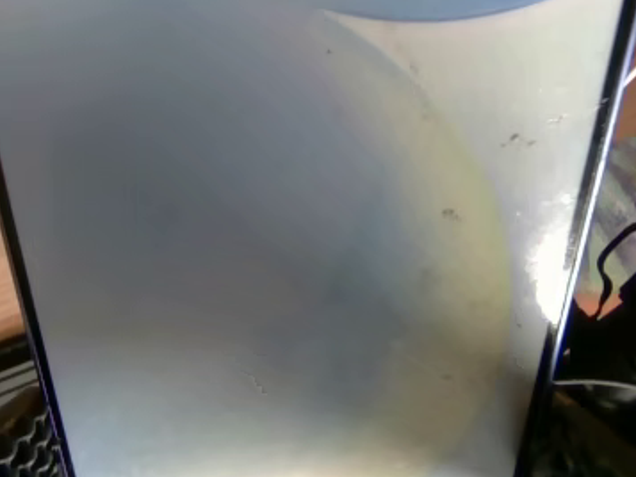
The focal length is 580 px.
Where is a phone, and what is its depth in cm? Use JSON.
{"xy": [293, 79], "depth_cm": 6.6}
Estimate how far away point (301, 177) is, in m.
0.072
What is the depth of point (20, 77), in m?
0.068
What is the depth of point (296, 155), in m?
0.070
